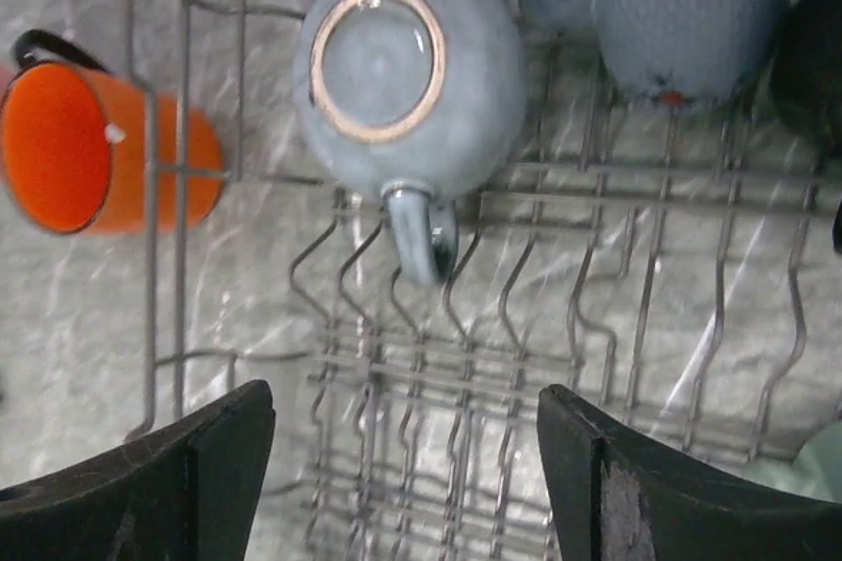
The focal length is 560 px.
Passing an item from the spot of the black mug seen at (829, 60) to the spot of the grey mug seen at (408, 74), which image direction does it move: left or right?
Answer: left
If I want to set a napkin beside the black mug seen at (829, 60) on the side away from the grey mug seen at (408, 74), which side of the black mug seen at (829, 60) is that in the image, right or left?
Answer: right
